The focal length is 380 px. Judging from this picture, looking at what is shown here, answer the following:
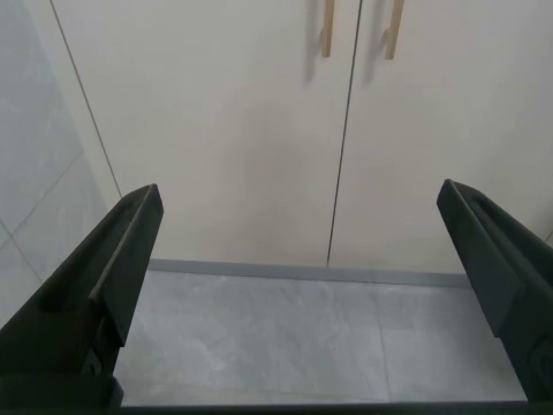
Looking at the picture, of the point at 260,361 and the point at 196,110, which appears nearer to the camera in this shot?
the point at 196,110

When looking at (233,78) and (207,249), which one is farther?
(207,249)

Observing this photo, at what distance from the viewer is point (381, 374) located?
28.15 inches

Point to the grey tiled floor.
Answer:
(275, 334)

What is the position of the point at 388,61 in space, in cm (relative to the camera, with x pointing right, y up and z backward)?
(14.3, 18.7, -48.1)

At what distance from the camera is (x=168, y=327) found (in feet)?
2.59

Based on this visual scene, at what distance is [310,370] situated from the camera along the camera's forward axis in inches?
28.51

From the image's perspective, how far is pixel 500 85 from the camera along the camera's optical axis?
488mm

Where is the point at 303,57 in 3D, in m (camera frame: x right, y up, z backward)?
(0.034, 0.195, -0.486)

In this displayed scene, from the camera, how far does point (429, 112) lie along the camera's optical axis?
0.52 metres

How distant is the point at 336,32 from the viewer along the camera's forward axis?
1.520 feet

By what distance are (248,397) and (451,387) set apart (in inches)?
15.09

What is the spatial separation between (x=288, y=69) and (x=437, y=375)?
622 millimetres

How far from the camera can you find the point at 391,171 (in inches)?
23.40

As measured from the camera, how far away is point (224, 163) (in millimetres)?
609

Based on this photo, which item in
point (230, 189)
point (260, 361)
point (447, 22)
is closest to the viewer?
point (447, 22)

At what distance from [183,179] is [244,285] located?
0.33 m

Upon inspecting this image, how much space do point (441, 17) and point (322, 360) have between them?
2.011 feet
